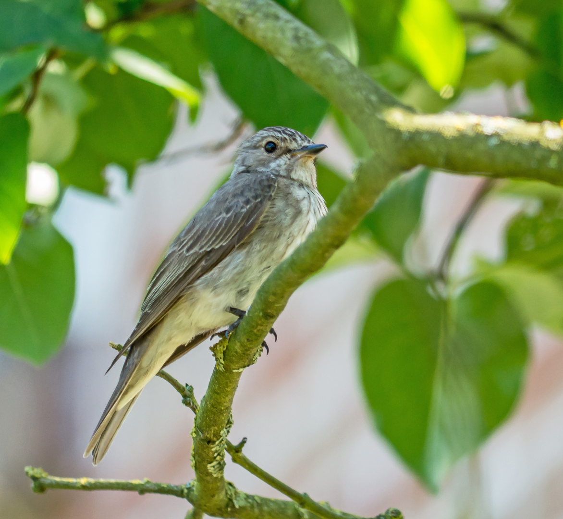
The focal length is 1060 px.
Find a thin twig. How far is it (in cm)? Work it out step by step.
Location: (101, 485)
Endpoints: (28, 476), (186, 490)
Apparent size = √((186 − 28)² + (490 − 476)²) = 159 px
Physical size ≈ 4.6 cm
Depth = focal length × physical size / apparent size = 1060 × 4.6 / 159 = 30.7 cm
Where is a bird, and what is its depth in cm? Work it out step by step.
Location: (219, 264)
Endpoints: (84, 455), (309, 140)
Apparent size = √((309 − 84)² + (455 − 140)²) = 387 px
Physical size ≈ 14.5 cm
Depth = focal length × physical size / apparent size = 1060 × 14.5 / 387 = 39.7 cm
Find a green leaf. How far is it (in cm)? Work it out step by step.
Location: (439, 371)
Endpoints: (424, 482), (467, 288)
Apparent size = √((467 − 424)² + (482 − 288)²) = 199 px
Physical size ≈ 7.6 cm
Depth = focal length × physical size / apparent size = 1060 × 7.6 / 199 = 40.5 cm
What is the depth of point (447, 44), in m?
0.35
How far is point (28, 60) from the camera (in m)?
0.33
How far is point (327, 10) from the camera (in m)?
0.35
